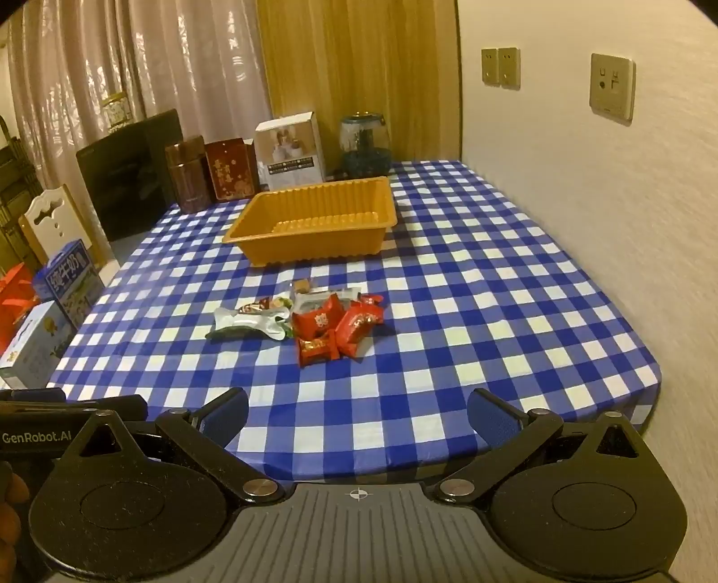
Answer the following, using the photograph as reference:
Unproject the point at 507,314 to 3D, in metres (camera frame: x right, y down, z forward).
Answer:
(0.188, 0.005, 0.394)

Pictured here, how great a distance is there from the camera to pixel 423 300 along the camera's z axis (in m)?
0.433

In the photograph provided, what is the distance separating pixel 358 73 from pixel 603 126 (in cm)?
63.0

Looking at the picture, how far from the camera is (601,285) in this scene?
40.9cm

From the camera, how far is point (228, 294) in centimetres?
49.6

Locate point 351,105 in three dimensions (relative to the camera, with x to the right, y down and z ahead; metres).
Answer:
(-0.018, -0.539, 0.769)

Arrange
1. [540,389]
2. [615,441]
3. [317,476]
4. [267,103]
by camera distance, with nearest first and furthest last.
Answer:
[615,441] → [317,476] → [540,389] → [267,103]

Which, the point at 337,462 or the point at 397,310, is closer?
the point at 337,462

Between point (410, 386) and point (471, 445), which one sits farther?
point (410, 386)

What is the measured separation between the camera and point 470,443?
272mm

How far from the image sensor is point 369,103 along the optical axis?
76.8 cm

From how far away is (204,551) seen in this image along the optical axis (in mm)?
38

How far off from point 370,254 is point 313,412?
0.960ft

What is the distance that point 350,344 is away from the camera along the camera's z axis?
361 millimetres

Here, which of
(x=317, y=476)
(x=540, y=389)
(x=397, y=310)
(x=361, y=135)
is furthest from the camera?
(x=361, y=135)

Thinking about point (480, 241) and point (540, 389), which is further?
point (480, 241)

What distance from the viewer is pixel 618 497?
0.042 metres

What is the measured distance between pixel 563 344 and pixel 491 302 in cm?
11.2

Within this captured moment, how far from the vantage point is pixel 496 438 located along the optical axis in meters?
0.099

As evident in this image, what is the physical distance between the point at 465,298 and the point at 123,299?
58.2 cm

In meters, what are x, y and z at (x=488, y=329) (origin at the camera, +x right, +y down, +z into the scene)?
(0.155, 0.023, 0.379)

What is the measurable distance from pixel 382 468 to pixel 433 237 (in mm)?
407

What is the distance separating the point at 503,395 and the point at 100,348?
0.565m
